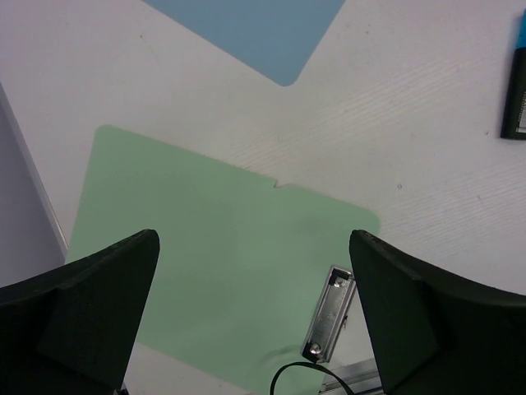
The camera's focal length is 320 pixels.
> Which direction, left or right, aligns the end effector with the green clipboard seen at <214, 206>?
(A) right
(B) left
B
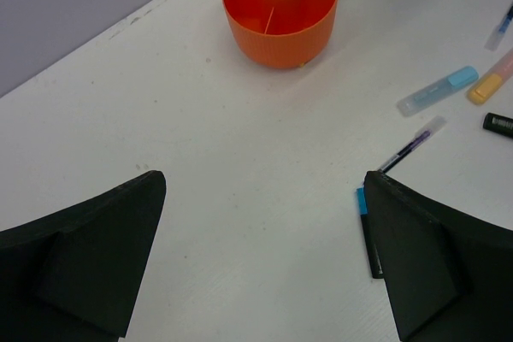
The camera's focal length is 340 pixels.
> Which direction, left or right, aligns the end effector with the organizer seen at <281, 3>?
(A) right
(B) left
A
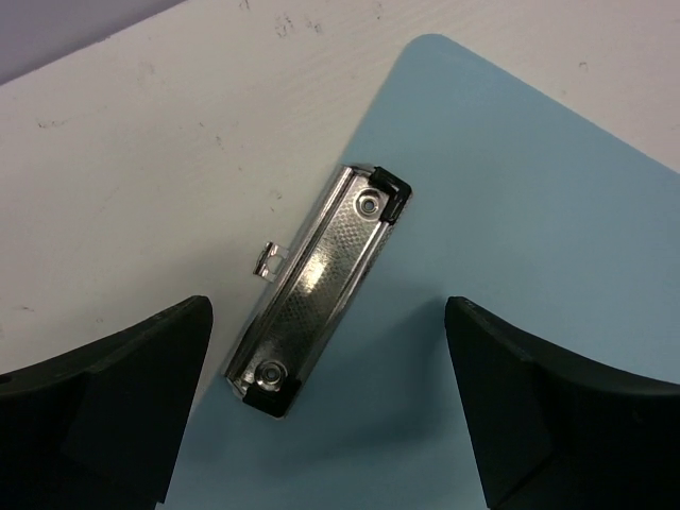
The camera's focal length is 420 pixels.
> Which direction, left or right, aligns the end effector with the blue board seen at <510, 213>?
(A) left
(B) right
B
